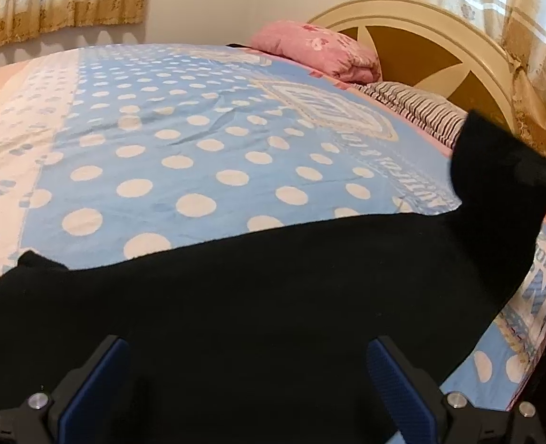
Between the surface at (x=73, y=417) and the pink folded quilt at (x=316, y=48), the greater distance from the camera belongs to the pink folded quilt at (x=316, y=48).
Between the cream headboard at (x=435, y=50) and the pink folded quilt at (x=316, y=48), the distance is 21.8 inches.
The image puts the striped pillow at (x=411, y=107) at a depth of 33.9 inches.
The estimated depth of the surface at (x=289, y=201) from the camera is 10.3 inches.
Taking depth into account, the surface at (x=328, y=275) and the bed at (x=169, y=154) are 7.8 inches apart.
